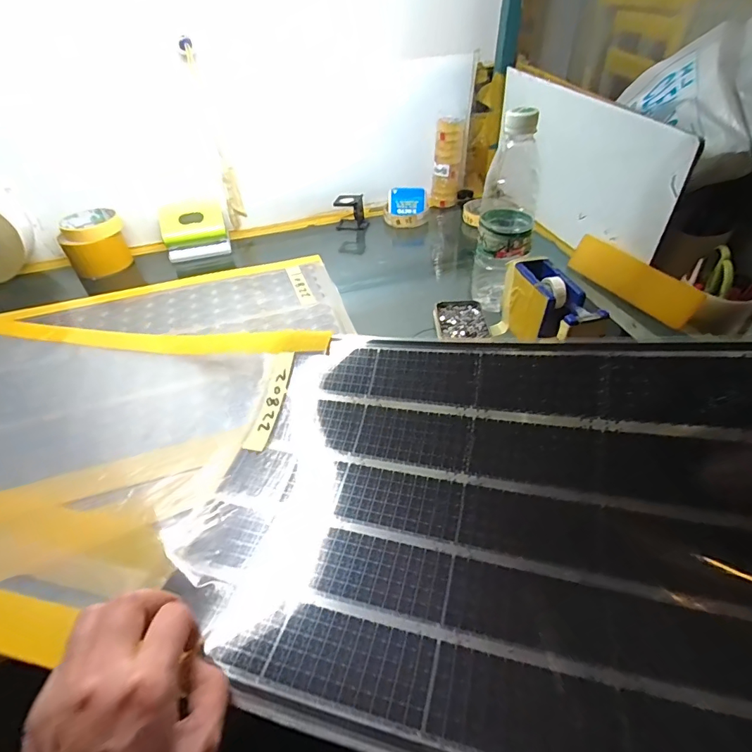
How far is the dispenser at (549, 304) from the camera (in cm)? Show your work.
Endpoints: (501, 315), (609, 316)
True size ≈ 12.0 cm
Size in pixels = sqrt((609 - 501)^2 + (316 - 315)^2) = 108 px
Focal length ≈ 430 px
Distance = focal length * true size / size in pixels = 430 * 12.0 / 108 = 47.8 cm
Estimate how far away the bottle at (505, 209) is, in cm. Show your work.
Endpoints: (523, 107), (492, 313)
True size ≈ 24.5 cm
Size in pixels = sqrt((523 - 492)^2 + (313 - 107)^2) = 208 px
Distance = focal length * true size / size in pixels = 430 * 24.5 / 208 = 50.6 cm
